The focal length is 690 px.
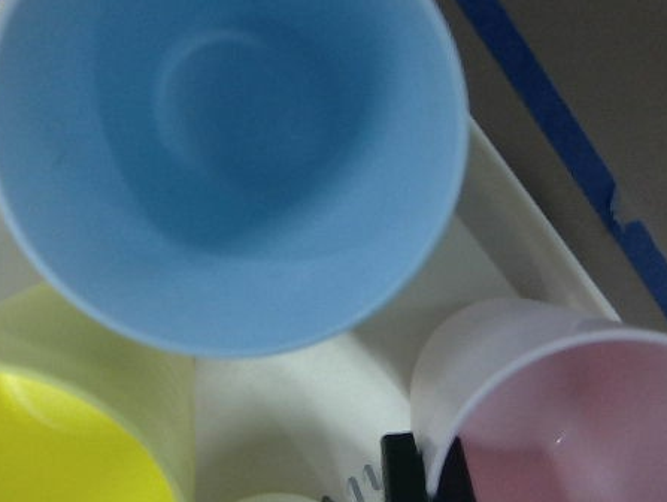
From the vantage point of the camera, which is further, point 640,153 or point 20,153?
point 640,153

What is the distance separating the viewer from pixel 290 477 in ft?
0.731

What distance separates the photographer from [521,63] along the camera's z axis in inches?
7.67

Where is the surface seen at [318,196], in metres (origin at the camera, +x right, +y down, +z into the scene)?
(-0.004, -0.014, 0.180)

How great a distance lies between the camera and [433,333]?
8.35 inches

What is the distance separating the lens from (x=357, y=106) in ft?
0.567

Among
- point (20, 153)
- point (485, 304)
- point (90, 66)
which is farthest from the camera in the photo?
point (485, 304)

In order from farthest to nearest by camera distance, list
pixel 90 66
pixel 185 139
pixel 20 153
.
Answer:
1. pixel 185 139
2. pixel 90 66
3. pixel 20 153

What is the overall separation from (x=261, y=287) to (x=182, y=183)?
5.2cm

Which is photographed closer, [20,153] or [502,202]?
[20,153]

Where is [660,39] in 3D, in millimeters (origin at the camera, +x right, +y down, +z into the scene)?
(95, -62, 196)

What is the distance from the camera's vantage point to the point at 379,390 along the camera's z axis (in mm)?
217

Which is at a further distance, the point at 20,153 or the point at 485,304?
the point at 485,304

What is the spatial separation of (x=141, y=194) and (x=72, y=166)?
0.026m

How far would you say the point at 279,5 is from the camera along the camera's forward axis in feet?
0.531

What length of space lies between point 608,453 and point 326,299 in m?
0.112

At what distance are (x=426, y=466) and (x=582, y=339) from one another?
41 millimetres

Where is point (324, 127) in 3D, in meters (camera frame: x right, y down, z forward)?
(-0.002, -0.034, 0.189)

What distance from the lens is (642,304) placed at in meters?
0.218

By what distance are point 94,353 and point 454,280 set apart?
0.361 ft

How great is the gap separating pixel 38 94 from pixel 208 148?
0.233ft

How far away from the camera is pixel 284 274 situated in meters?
0.148

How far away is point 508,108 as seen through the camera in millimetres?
198
